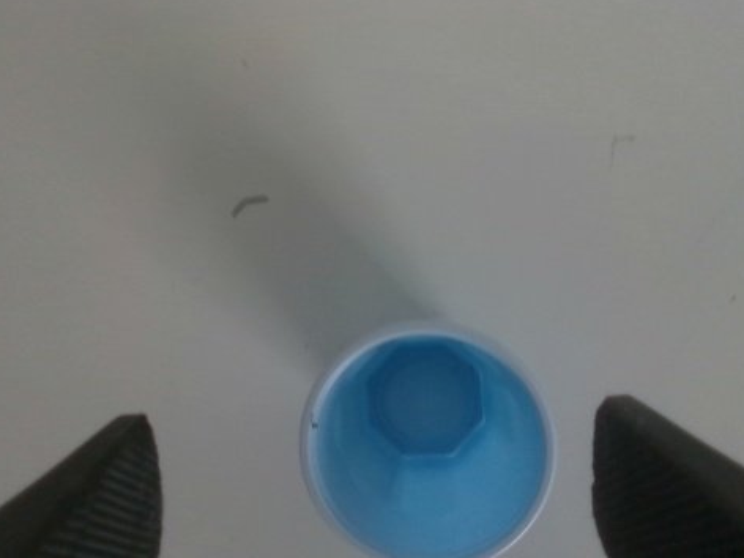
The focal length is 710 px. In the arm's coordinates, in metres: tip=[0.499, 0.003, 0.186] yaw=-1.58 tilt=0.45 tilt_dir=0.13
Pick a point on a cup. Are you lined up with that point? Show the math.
Cup: at (427, 442)
Going straight down, the gripper lands at: (405, 373)
Error right in the image ≈ 0.007 m
Error up in the image ≈ -0.026 m
Image right, in the arm's axes = (cos(yaw), sin(yaw)) = (cos(-1.58), sin(-1.58)) = (-0.009, -1.000)
Image up, in the arm's axes = (-sin(yaw), cos(yaw)) = (1.000, -0.009)
Move = error right × image right + error up × image up = 0.007 × (-0.009, -1.000) + (-0.026) × (1.000, -0.009) = (-0.026, -0.007) m
Goal = tip + move = (0.499, 0.003) + (-0.026, -0.007) = (0.473, -0.004) m
Length of the move = √((-0.026)² + (-0.007)²) = 0.027 m
Lined up (within 0.02 m)? 0.027 ≥ 0.02, so no
